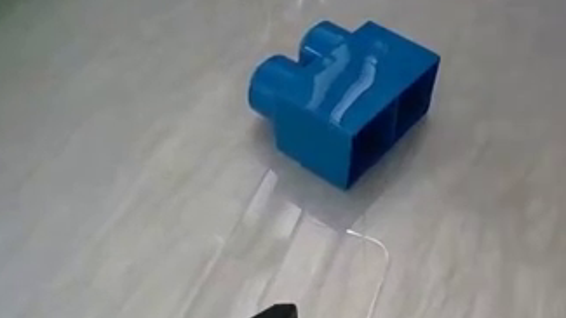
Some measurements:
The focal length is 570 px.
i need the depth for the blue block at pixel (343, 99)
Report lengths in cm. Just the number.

21.0

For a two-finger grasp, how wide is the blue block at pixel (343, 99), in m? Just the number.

0.068

